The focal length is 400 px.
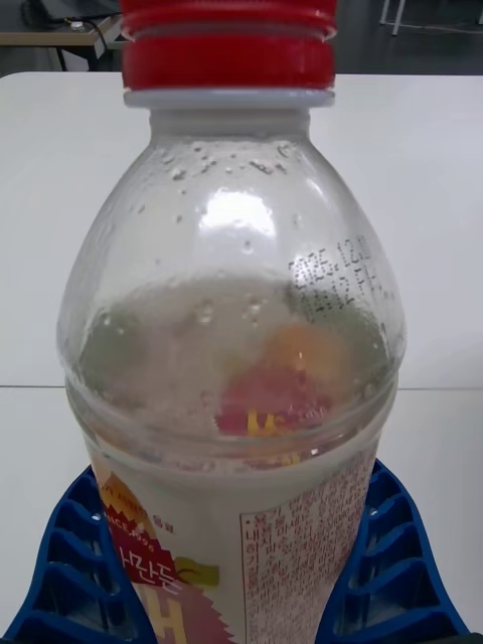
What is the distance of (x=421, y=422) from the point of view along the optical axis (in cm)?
23.2

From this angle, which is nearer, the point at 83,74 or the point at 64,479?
the point at 64,479

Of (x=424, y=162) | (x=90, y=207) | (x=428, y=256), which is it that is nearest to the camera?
(x=428, y=256)

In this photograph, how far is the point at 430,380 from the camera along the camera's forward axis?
0.827ft

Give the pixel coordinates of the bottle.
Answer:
(237, 331)

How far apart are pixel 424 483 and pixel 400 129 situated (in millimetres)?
479

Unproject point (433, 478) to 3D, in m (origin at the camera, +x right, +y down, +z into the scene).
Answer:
(0.103, 0.083, 0.210)

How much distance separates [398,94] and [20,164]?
554 millimetres

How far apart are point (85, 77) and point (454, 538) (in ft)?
2.578

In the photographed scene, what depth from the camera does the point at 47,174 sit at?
43.5 centimetres

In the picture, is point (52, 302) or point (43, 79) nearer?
point (52, 302)

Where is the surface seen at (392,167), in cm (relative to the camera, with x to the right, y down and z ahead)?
(17.4, -17.8, 44.7)

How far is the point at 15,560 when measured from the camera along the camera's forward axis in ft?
0.601

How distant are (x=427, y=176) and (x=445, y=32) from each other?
3.652m

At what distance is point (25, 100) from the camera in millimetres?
588

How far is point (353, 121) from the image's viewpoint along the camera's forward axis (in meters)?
0.541

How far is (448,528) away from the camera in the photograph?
193 millimetres

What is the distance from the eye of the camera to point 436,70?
2.566m
